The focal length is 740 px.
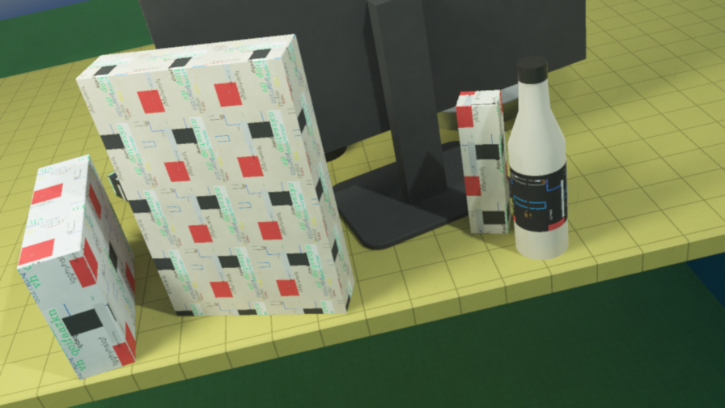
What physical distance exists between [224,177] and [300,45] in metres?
0.188

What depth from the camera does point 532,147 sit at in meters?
0.767

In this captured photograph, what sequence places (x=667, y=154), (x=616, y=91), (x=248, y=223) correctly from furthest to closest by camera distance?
(x=616, y=91), (x=667, y=154), (x=248, y=223)

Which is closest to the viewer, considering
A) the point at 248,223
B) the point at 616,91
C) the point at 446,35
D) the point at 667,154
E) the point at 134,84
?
the point at 134,84

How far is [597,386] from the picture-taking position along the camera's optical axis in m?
1.672

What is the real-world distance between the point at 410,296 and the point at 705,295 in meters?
1.296

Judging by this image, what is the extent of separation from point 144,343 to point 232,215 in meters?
0.201

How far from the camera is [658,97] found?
1.098 m

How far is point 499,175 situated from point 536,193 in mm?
66

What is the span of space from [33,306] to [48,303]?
0.216 metres

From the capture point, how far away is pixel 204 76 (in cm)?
68.1

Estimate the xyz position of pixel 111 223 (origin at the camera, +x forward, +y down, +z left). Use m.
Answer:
(0.917, 0.024, 0.312)

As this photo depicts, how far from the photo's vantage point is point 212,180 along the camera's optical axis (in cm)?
74.9

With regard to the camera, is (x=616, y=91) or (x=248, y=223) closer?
(x=248, y=223)

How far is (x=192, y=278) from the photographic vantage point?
836mm

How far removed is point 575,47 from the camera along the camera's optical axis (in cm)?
98.0

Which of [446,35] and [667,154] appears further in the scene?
[667,154]

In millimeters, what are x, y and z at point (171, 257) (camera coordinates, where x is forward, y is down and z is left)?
(821, 59, 212)

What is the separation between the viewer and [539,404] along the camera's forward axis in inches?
65.38

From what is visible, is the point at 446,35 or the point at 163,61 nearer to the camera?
the point at 163,61

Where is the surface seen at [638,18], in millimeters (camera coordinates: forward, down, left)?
(1344, -338, -502)

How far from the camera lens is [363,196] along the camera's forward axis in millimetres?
1001

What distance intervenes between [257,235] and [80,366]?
24.4 cm
